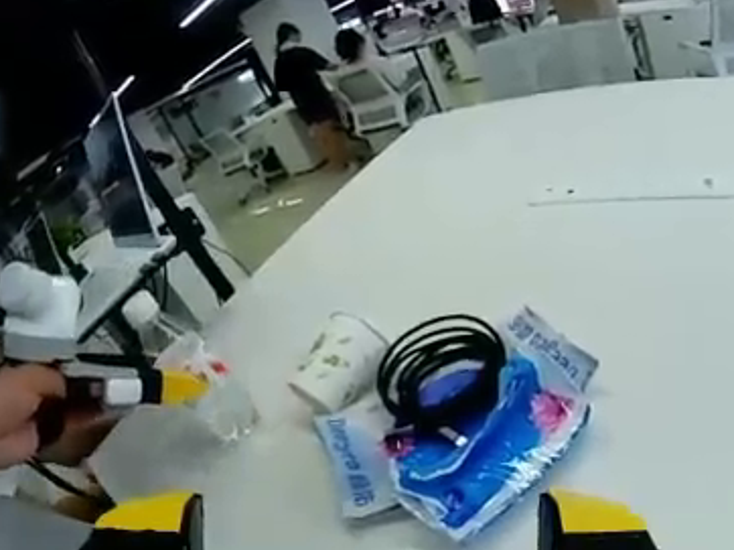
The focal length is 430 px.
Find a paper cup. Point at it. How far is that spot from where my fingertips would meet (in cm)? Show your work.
Where the fingertips would meet: at (392, 482), depth ≈ 12.8 cm
Paper cup: at (341, 368), depth ≈ 36.1 cm
Forward = object depth − fingertip depth = 36.1 − 12.8 = 23.3 cm
Right of the fingertips ≈ -2.4 cm
Down from the fingertips ≈ -0.4 cm
Distance = √(forward² + right² + down²) = √(23.3² + (-2.4)² + (-0.4)²) = 23.4 cm
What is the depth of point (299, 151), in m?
4.267
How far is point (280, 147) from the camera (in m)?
4.374
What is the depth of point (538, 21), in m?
2.516
